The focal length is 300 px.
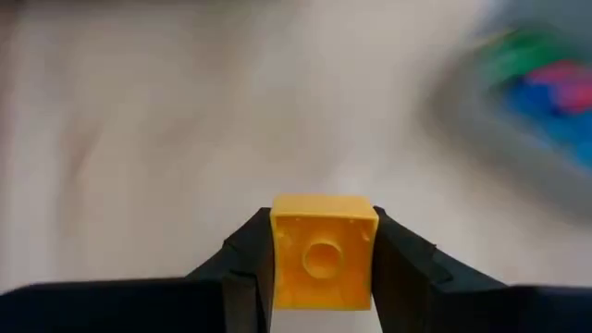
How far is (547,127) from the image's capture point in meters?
0.242

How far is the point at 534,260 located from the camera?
224mm

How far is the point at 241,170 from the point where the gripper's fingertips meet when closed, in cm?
12.8

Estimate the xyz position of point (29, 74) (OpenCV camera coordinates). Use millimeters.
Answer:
(-212, -74, 236)

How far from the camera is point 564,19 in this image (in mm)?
263

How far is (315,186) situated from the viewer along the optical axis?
226 millimetres

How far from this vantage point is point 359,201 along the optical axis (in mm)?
99

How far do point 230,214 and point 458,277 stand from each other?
174mm

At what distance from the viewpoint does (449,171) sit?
0.240 m

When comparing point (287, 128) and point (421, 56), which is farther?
point (421, 56)

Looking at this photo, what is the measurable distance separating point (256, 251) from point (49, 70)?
270mm

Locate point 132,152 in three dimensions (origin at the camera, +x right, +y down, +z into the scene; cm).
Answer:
(-12.2, -1.2, 22.3)

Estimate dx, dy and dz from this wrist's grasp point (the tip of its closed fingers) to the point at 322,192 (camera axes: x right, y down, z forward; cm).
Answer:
(0.9, 0.0, 11.5)

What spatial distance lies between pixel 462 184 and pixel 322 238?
0.651ft

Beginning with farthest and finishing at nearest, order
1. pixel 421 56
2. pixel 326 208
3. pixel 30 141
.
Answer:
pixel 421 56 → pixel 30 141 → pixel 326 208

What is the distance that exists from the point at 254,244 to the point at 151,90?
21.4 cm

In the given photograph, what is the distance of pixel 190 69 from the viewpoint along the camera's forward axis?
249mm

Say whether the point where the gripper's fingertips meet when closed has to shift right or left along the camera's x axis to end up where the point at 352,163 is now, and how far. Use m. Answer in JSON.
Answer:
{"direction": "right", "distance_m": 0.034}

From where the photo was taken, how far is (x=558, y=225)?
0.234 meters

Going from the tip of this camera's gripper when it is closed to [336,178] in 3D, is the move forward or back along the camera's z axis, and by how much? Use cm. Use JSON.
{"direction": "forward", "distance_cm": 12.0}

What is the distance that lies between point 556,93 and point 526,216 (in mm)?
105

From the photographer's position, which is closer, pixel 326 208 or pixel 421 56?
pixel 326 208

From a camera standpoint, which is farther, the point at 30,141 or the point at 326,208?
the point at 30,141

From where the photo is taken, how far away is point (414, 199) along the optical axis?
0.230 metres

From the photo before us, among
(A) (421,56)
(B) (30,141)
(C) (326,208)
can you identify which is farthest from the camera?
(A) (421,56)

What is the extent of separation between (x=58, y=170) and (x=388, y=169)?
245 mm

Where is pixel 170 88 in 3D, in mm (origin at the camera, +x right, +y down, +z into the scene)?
(-102, -64, 242)
